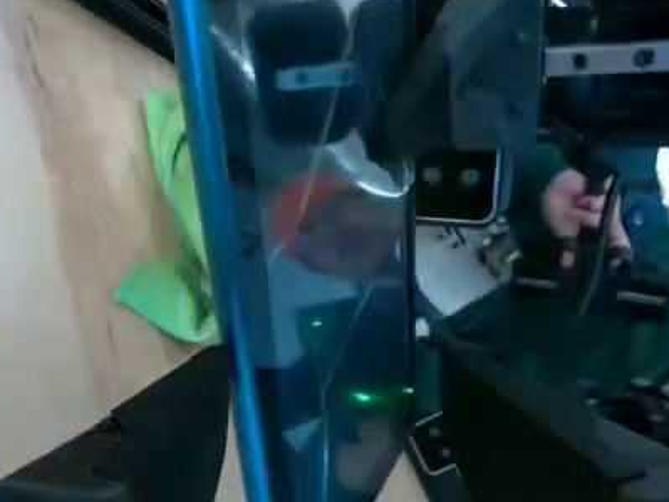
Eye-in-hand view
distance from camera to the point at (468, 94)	20 cm.
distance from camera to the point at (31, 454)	20 cm.
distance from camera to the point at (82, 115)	36 cm.
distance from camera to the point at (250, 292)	11 cm.
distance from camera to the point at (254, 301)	11 cm.
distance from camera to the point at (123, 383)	26 cm.
